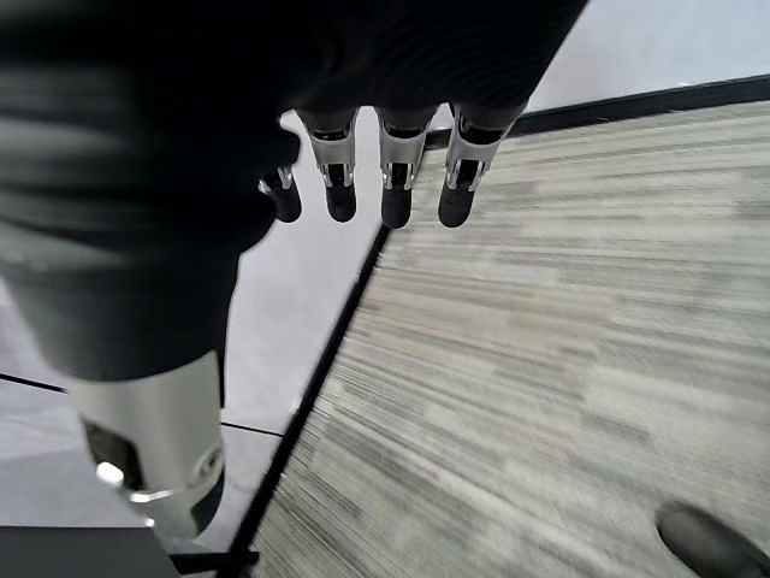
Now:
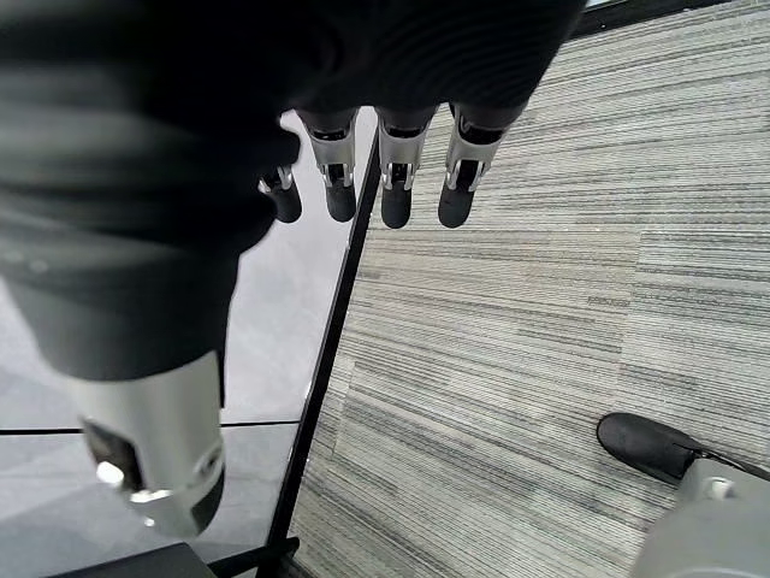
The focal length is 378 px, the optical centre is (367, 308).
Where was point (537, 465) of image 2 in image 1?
[495, 500]
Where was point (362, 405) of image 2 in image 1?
[343, 427]
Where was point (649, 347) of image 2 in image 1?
[610, 399]
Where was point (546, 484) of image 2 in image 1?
[501, 520]
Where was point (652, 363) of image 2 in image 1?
[611, 414]
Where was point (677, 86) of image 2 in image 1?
[661, 174]
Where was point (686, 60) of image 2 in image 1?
[671, 153]
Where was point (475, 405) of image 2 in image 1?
[446, 437]
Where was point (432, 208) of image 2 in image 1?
[435, 255]
